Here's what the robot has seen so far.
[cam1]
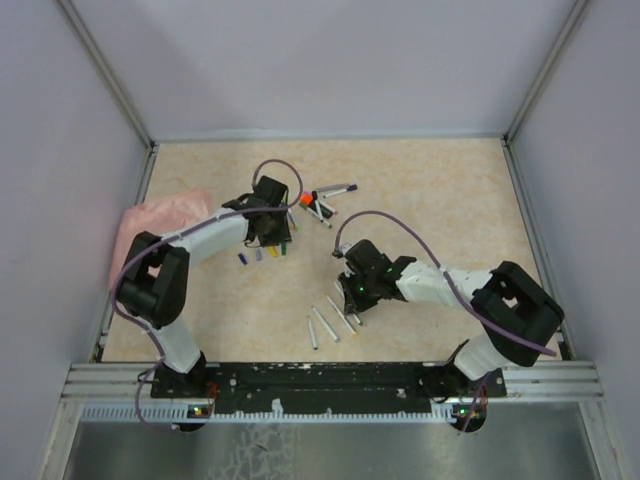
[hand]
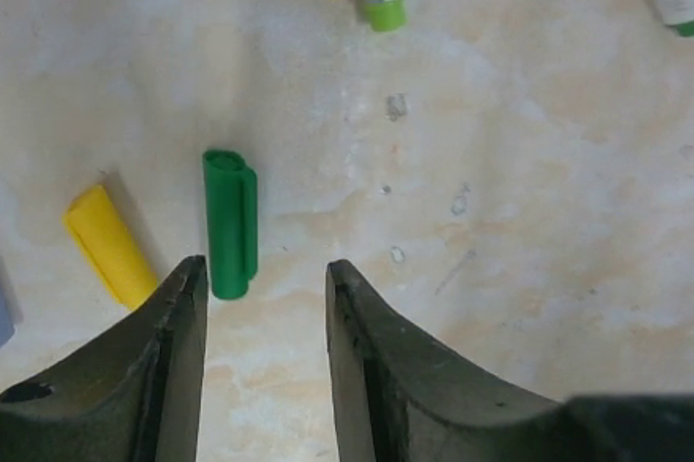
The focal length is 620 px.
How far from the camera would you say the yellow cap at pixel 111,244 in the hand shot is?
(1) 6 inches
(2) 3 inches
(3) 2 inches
1
